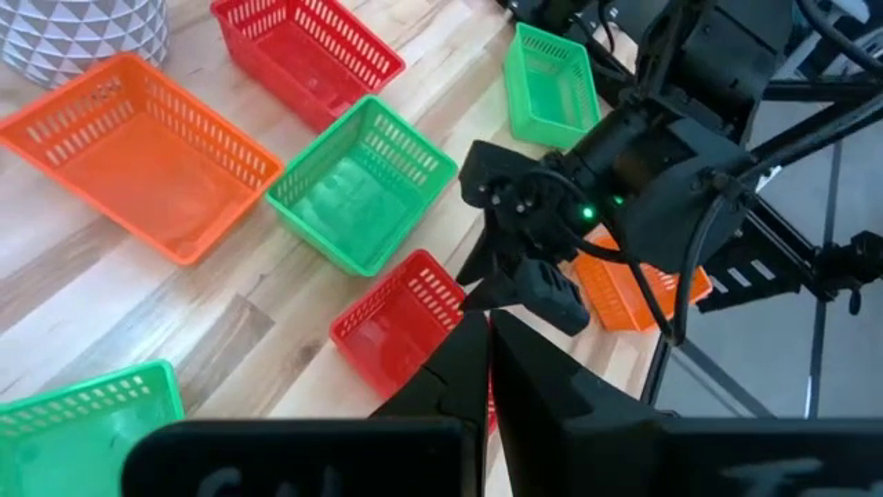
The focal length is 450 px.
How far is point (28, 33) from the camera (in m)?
0.312
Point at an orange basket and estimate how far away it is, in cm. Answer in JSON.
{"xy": [140, 149], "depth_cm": 37.7}
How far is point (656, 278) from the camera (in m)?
0.581
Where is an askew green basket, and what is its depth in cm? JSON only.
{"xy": [356, 188], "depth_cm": 45.5}
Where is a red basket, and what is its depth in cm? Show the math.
Pixel: (393, 326)
Edges: (355, 366), (450, 276)
Size in the image = √((450 - 355)² + (366 - 276)²) = 131 px
True size ≈ 11.6 cm
Depth = focal length · true size / size in the image = 450 · 11.6 / 131 = 39.8 cm
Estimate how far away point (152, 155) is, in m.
0.380
